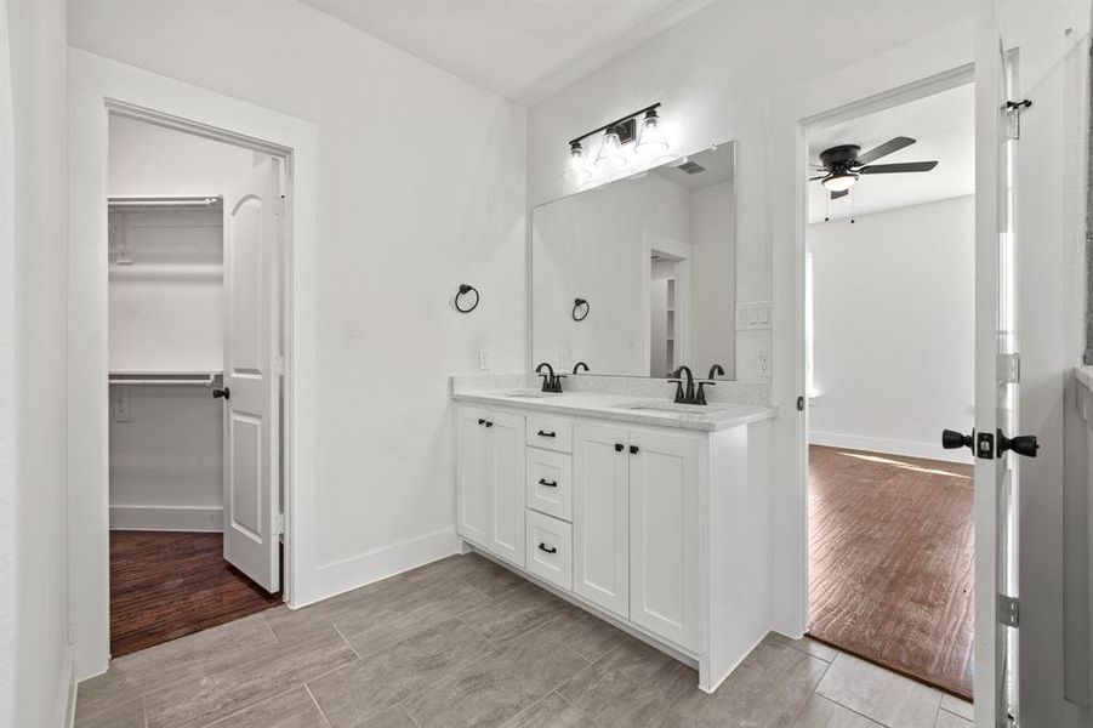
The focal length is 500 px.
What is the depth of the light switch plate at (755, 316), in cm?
213.5
